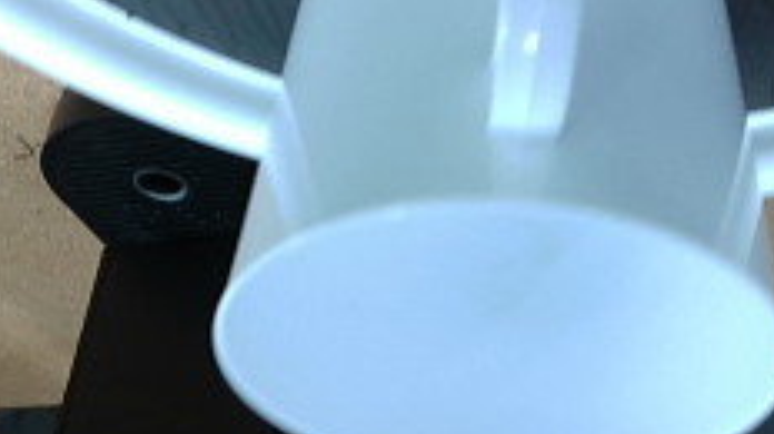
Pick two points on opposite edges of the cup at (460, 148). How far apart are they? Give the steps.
Physical span ≈ 6.0 cm
Edge pixels: (268, 148), (748, 148)
Span in the image = 748 − 268 = 480 px
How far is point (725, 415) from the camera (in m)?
0.14
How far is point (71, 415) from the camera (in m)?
0.52
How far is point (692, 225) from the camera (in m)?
0.11
